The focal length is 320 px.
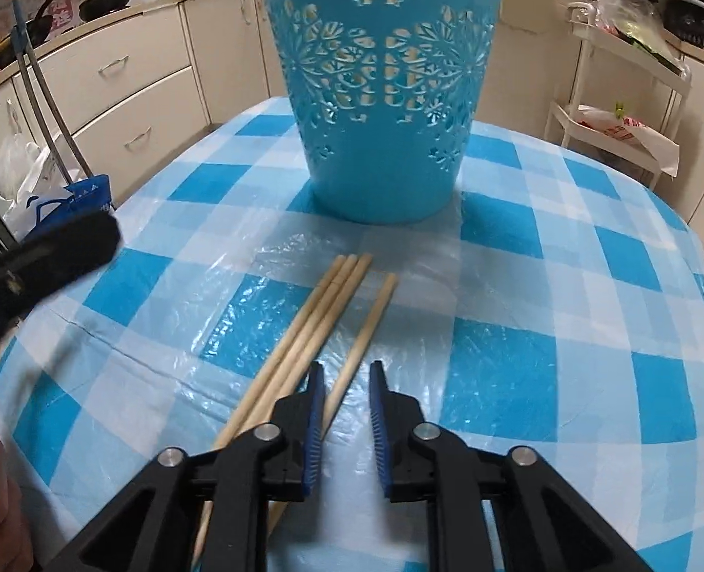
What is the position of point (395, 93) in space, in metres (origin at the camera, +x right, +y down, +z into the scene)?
(0.019, -0.083, 0.117)

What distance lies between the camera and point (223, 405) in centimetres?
12.3

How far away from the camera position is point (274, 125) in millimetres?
299

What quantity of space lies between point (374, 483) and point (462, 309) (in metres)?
0.093

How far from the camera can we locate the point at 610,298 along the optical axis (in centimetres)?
15.0

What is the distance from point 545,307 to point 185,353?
0.191 meters

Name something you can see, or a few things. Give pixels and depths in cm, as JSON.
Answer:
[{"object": "checked tablecloth", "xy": [551, 311], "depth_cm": 14.8}, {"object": "upright turquoise cut-out basket", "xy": [382, 85], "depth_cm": 11.5}]

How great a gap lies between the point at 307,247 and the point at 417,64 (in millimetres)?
116

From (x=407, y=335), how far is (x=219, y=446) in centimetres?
9.7

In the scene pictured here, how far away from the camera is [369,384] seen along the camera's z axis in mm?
126

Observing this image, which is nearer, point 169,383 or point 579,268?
point 169,383

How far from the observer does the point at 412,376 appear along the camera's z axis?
13.1cm

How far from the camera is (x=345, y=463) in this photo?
4.23 inches

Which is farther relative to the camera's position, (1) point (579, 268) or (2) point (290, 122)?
(2) point (290, 122)

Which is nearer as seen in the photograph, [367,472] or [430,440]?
[430,440]

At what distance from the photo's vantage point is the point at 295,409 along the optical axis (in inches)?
3.61

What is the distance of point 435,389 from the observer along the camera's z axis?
126 millimetres

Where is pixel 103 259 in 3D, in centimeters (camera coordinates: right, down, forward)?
(-7.4, -0.9, 7.2)
